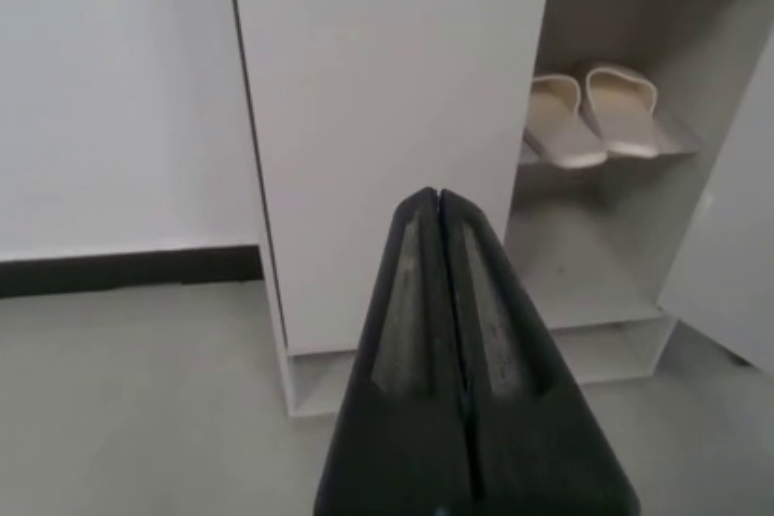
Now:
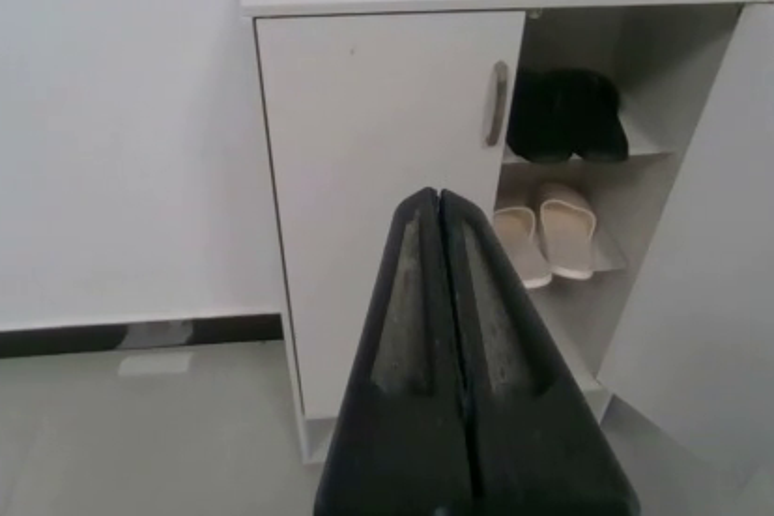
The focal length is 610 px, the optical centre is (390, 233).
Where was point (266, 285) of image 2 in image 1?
[242, 209]
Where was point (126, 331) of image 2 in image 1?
[76, 269]
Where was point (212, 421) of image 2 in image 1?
[176, 373]
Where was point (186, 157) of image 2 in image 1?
[136, 26]
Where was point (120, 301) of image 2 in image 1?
[67, 230]
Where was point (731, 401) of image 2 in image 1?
out of view
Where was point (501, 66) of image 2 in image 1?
out of view
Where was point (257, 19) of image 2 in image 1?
out of view
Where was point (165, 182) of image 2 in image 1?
[112, 61]
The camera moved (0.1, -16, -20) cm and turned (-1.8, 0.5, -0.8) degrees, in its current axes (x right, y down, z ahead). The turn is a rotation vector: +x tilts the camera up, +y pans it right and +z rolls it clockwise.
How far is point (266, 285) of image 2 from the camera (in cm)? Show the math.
Match in image 1: (242, 209)
Lens distortion: small
Without the rotation = (242, 209) rotated by (1.8, -0.5, 0.8) degrees = (237, 188)
Parallax in y = 188 - 285 = -97 px
Pixels from centre = 188 - 233 = -45 px
Depth = (focal length * move down - pixels from centre * move ahead) / parallax = (610 * (-16) - (-45) * (-20)) / (-97) = (-9760 - 900) / (-97) = -10660 / (-97) = 109.9 cm
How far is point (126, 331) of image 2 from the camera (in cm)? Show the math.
Match in image 1: (76, 269)
Lens distortion: small
Without the rotation = (76, 269) rotated by (1.8, -0.5, 0.8) degrees = (69, 245)
Parallax in y = 245 - 331 = -86 px
Pixels from centre = 245 - 233 = 12 px
Depth = (focal length * move down - pixels from centre * move ahead) / parallax = (610 * (-16) - 12 * (-20)) / (-86) = (-9760 - (-240)) / (-86) = -9520 / (-86) = 110.7 cm
